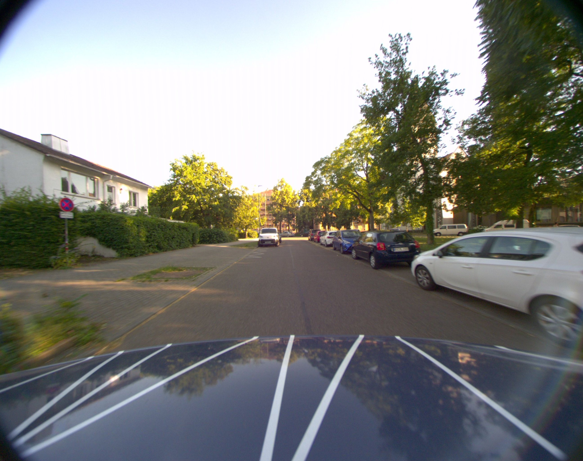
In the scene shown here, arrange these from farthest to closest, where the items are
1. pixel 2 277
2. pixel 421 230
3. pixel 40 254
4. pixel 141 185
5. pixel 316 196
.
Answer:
pixel 421 230, pixel 316 196, pixel 141 185, pixel 40 254, pixel 2 277

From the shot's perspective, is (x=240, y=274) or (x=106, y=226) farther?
(x=106, y=226)

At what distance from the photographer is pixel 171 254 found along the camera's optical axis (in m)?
14.1

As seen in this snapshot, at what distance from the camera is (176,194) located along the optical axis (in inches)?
1103

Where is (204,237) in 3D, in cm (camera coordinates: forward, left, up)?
(2618, 1126, -64)

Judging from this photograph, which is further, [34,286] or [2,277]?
[2,277]

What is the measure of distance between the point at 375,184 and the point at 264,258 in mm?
11023

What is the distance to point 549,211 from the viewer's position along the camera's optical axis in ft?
103

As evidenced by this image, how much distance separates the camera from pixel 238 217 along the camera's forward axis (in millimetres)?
38645

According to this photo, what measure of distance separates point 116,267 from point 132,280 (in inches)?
141

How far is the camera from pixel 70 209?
8.72 meters

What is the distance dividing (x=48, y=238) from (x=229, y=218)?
2418 cm

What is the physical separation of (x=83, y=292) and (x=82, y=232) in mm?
8117

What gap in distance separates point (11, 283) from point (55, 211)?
119 inches

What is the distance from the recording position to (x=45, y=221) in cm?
818

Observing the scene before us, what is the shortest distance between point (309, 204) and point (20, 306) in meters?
59.9

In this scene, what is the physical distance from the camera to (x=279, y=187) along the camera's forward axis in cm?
6059

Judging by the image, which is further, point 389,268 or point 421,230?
point 421,230

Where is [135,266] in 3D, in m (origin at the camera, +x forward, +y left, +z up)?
(9.67, 7.41, -1.58)

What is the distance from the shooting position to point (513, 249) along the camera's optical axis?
3401 millimetres

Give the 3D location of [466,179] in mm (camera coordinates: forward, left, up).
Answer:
(11925, -10149, 3124)

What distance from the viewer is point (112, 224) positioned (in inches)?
441

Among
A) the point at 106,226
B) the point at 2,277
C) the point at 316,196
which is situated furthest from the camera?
the point at 316,196
